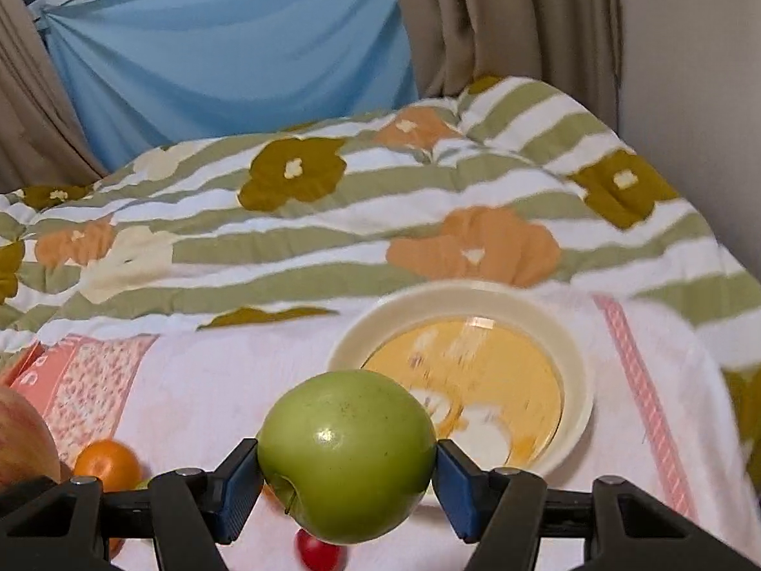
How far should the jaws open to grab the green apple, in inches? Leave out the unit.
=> 1.8
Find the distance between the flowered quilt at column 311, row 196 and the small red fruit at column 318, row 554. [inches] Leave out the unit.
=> 30.6
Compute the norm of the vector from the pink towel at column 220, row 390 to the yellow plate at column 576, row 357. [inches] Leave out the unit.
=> 11.7
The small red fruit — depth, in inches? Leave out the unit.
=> 10.9
